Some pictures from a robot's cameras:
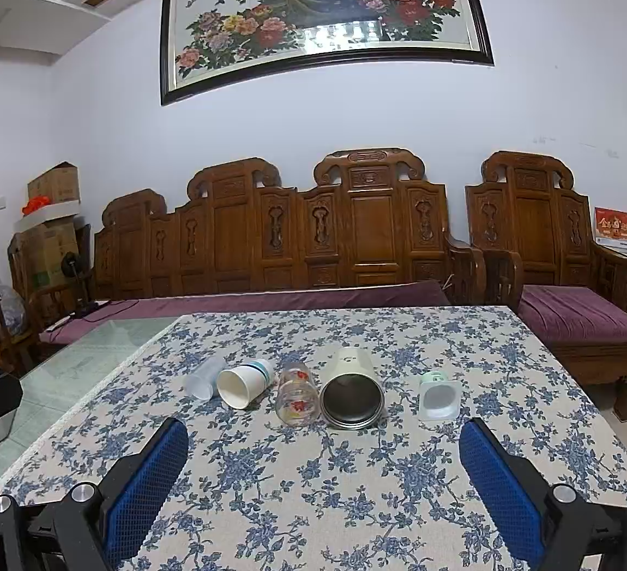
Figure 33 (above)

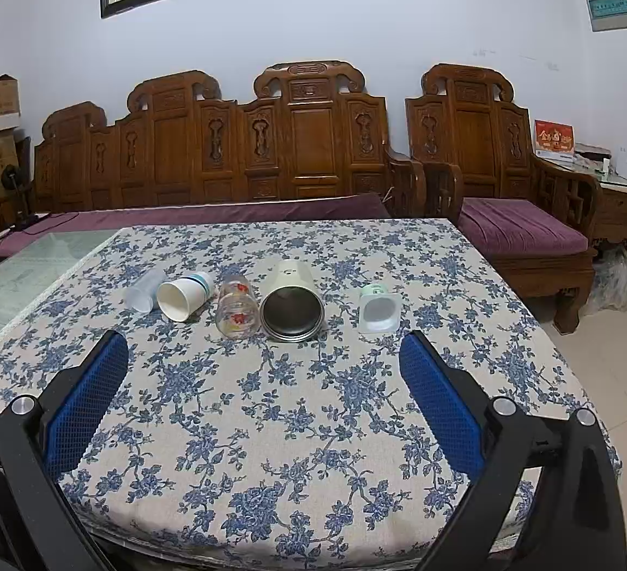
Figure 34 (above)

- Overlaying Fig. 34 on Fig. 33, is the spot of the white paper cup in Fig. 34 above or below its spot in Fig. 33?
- above
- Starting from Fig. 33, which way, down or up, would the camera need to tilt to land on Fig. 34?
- down
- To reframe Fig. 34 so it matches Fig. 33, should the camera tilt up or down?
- up
